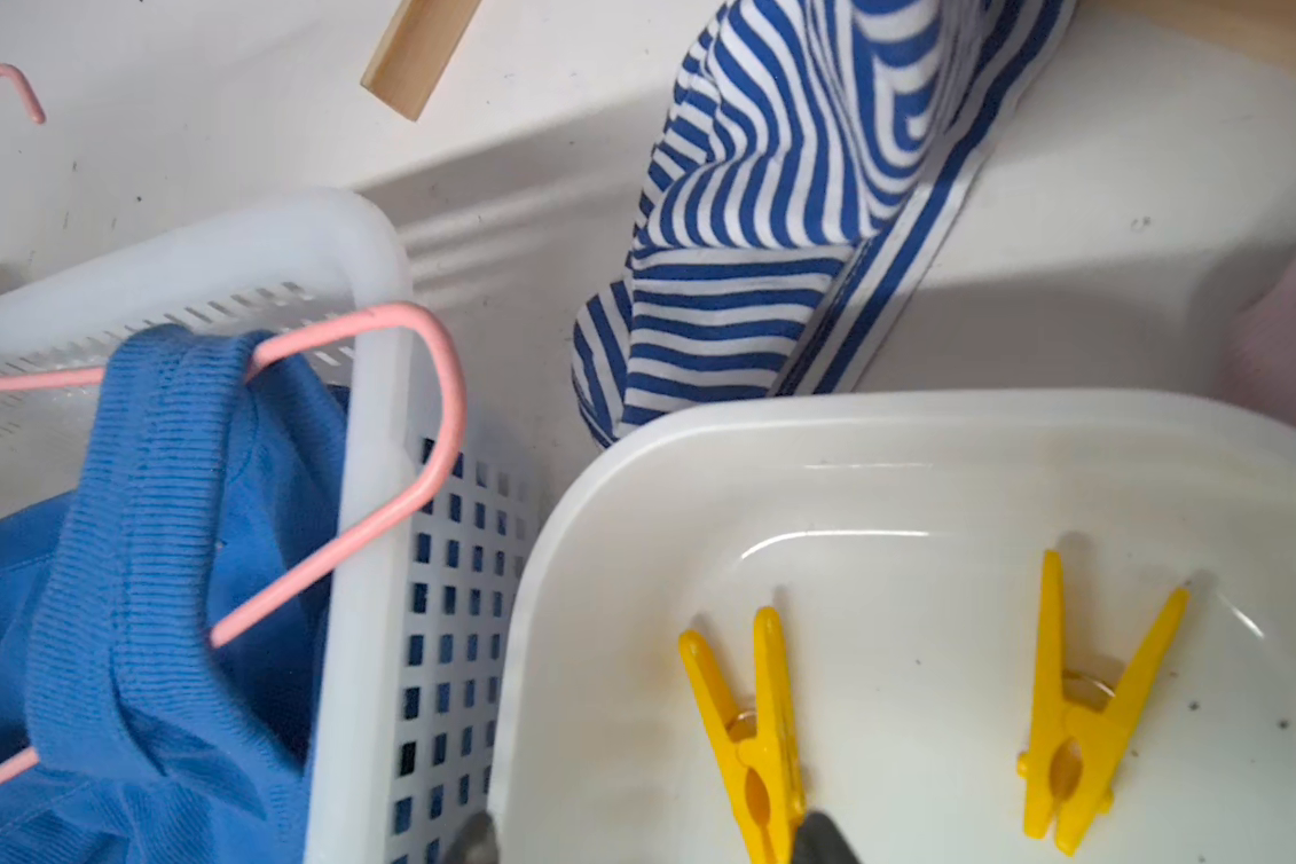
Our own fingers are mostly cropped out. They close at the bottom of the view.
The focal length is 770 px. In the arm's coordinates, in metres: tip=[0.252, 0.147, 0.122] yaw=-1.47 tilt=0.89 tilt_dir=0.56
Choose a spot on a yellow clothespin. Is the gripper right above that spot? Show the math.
Yellow clothespin: pixel (751, 737)
Spot straight below the gripper: (860, 765)
Error right in the image ~ -0.025 m
Error up in the image ~ 0.006 m
Image right, in the arm's axes = (cos(yaw), sin(yaw)) = (cos(-1.47), sin(-1.47)) = (0.101, -0.995)
Image up, in the arm's axes = (-sin(yaw), cos(yaw)) = (0.995, 0.101)
Move = error right * image right + error up * image up = -0.025 * (0.101, -0.995) + 0.006 * (0.995, 0.101) = (0.003, 0.025) m
New position = tip + move = (0.252, 0.147) + (0.003, 0.025) = (0.255, 0.172) m
Length of the move = sqrt(0.003**2 + 0.025**2) = 0.025 m
Lined up (within 0.02 m)? 0.025 >= 0.02, so no
